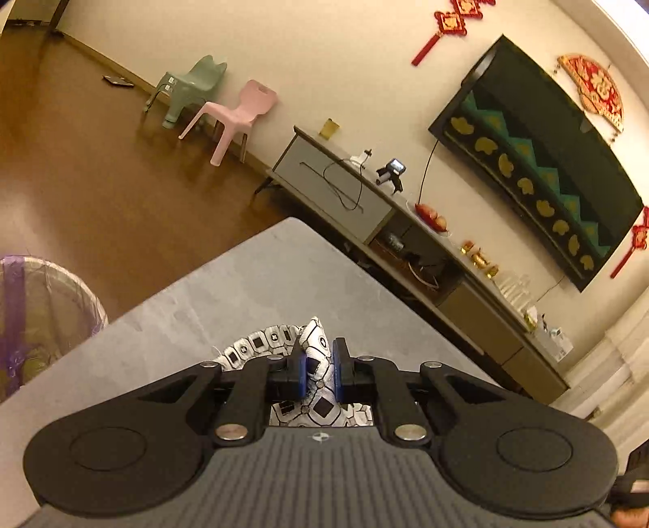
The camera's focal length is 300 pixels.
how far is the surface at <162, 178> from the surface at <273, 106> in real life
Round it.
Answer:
0.9 m
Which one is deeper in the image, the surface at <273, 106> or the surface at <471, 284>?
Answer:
The surface at <273, 106>
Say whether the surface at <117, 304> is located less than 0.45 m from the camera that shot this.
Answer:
No
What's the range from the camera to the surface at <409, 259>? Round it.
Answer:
1.6 m
